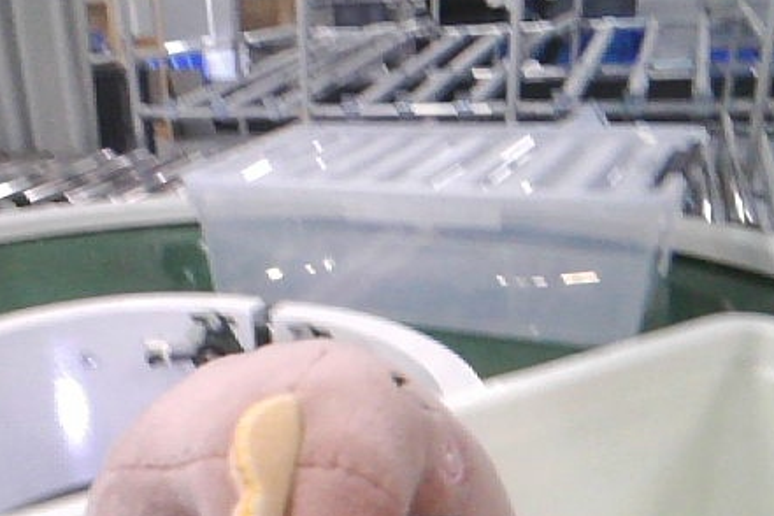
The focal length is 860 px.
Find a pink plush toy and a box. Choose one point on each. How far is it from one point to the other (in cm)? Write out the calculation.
Pink plush toy: at (295, 448), depth ≈ 10.9 cm
Box: at (525, 232), depth ≈ 90.1 cm
Offset across the image ≈ 27.5 cm
Depth offset = 90.1 - 10.9 = 79.2 cm
Total distance = sqrt(offset across the image^2 + depth offset^2) = sqrt(27.5^2 + 79.2^2) = 83.8 cm
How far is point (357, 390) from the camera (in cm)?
11.8
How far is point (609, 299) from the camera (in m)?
0.893
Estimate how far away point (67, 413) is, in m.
1.046
